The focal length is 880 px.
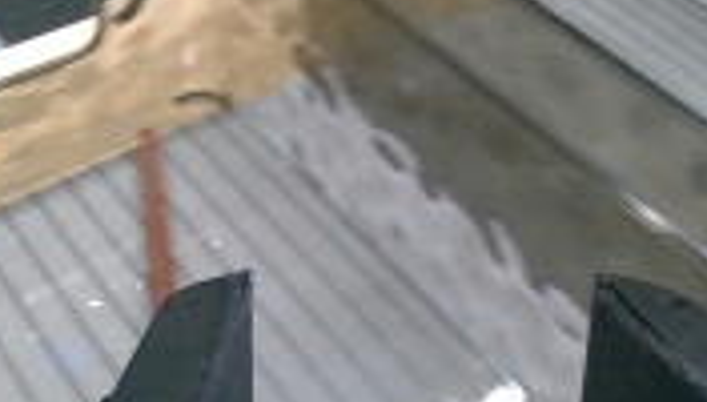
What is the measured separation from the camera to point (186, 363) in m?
0.08

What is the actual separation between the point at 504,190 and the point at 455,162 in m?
0.02

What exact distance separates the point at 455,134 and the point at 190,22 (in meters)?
0.11

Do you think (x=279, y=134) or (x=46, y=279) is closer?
(x=46, y=279)

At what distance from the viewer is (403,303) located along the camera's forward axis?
237 millimetres

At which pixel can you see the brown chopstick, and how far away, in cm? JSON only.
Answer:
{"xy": [154, 219], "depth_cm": 25.4}

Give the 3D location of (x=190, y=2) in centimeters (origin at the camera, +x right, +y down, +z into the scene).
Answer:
(-4.8, -5.8, 26.4)

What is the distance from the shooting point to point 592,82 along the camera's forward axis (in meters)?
0.20

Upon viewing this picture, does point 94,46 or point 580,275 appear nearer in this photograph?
point 580,275

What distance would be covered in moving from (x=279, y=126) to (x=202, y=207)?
0.03m

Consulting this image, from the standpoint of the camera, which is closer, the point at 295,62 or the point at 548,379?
the point at 548,379

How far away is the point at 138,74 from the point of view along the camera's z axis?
270 millimetres

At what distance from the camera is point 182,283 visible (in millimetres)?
238

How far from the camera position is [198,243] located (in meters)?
0.25

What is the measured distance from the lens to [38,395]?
212 millimetres

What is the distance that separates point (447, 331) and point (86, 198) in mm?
113

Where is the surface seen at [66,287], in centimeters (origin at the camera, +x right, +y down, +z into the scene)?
(-7.8, 2.4, 23.5)

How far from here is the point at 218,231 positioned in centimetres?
25.2
